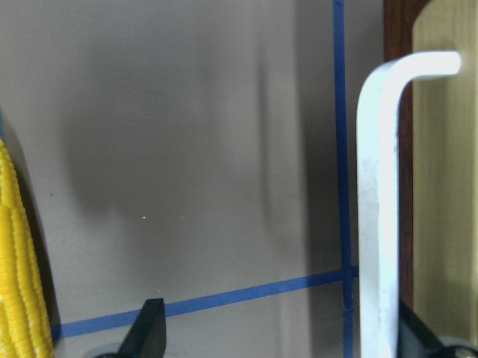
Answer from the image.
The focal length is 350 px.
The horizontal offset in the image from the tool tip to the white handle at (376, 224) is 3.6 centimeters right.
